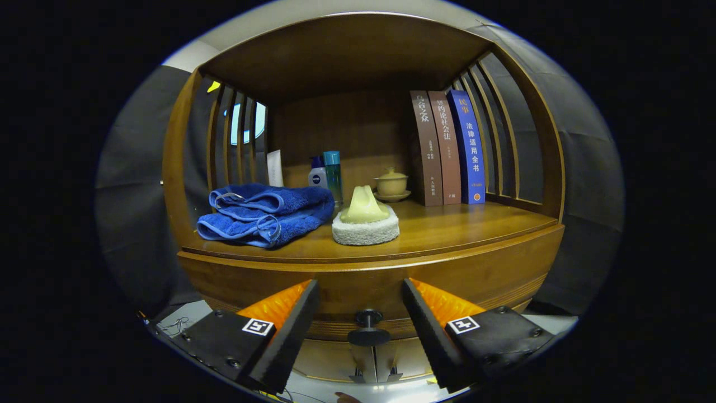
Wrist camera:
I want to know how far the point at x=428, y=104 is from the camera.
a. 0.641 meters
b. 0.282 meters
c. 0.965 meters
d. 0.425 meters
b. 0.282 meters
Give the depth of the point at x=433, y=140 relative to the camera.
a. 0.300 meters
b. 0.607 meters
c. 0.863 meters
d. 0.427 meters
a. 0.300 meters
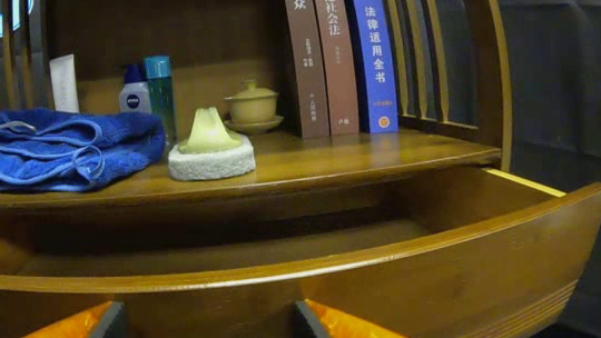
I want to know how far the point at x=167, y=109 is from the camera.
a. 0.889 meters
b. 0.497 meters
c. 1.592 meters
b. 0.497 meters
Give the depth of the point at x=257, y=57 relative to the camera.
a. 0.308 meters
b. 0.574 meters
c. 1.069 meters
b. 0.574 meters
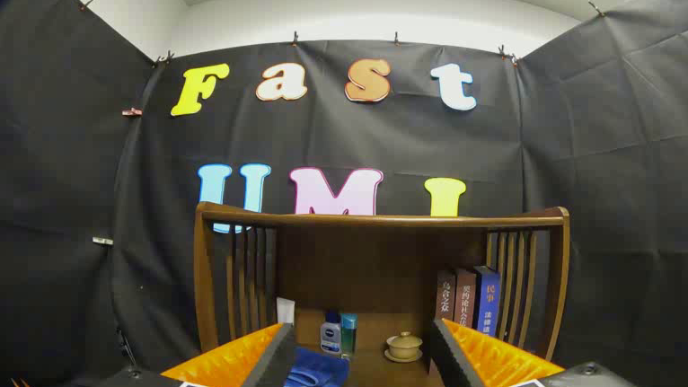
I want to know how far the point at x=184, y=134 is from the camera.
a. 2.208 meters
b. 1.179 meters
b. 1.179 meters
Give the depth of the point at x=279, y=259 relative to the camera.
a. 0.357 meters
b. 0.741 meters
b. 0.741 meters
